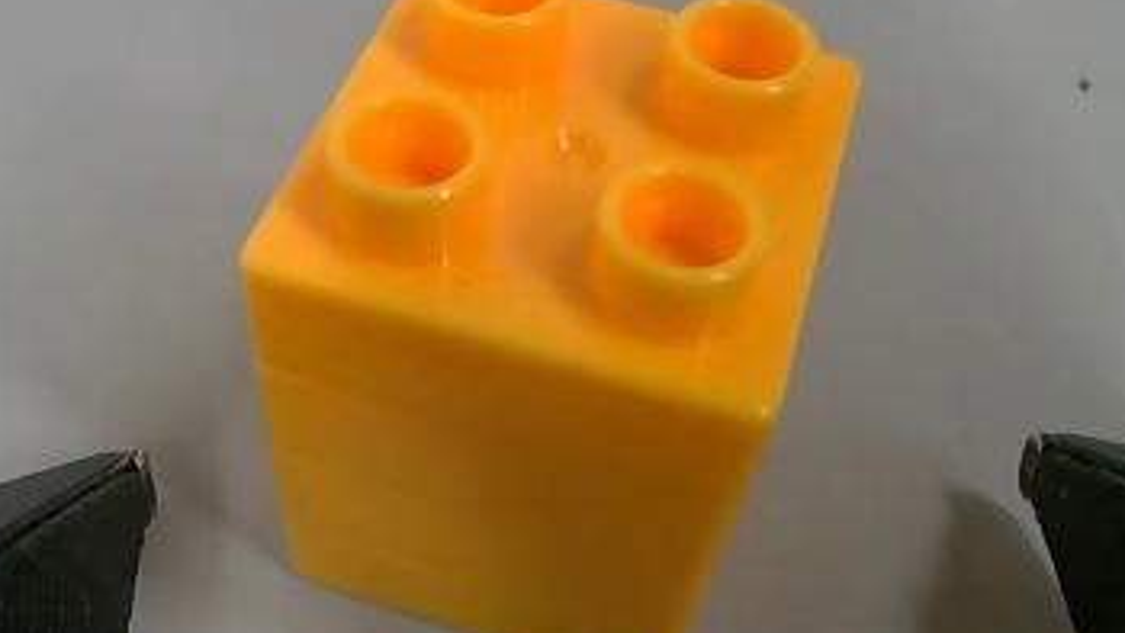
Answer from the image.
The width of the cube @ (544, 345) is 3 cm.
From one end to the other, the cube @ (544, 345) is roughly 5 cm.
